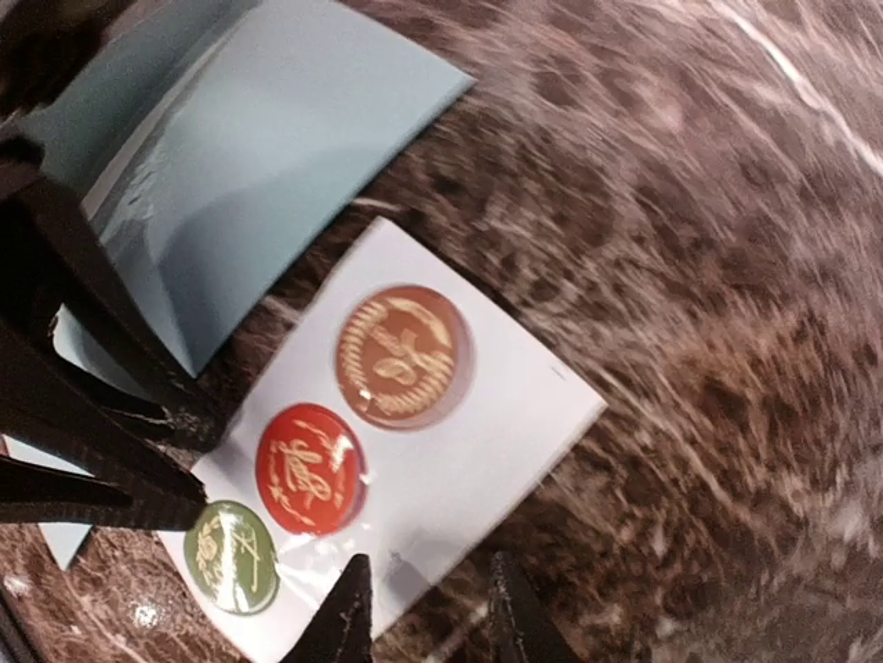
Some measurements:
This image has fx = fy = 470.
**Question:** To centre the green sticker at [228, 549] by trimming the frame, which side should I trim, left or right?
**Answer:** right

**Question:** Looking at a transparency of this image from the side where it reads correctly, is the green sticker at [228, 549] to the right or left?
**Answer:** left

